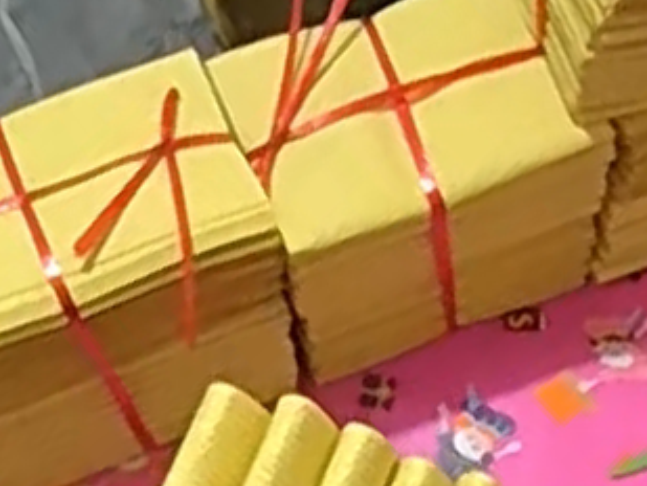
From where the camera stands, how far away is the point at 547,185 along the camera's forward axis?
0.655 meters

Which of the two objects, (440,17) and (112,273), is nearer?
(112,273)

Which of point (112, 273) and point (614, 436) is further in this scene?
point (614, 436)

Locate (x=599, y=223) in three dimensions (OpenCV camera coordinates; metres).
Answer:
(0.141, -0.010, 0.711)

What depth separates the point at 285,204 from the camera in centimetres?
63.2

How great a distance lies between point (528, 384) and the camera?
28.45 inches

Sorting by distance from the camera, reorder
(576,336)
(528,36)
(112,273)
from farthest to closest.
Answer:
(576,336)
(528,36)
(112,273)

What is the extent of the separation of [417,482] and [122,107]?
0.391m

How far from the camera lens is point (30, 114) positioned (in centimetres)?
65.7

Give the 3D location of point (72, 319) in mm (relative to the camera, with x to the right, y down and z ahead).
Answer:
(-108, 33, 602)

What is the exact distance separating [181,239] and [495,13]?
196 millimetres

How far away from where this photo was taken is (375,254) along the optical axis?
649mm

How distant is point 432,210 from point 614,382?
0.513 ft

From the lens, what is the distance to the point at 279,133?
2.129ft

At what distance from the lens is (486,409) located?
0.714m

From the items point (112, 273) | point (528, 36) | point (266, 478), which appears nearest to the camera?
point (266, 478)

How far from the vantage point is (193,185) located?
61.6cm

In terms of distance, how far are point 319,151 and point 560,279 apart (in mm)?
170

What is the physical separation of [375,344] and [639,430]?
0.468ft

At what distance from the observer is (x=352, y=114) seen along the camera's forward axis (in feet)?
2.134

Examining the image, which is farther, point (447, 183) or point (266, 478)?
point (447, 183)

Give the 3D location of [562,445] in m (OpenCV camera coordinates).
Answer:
(0.121, 0.103, 0.704)
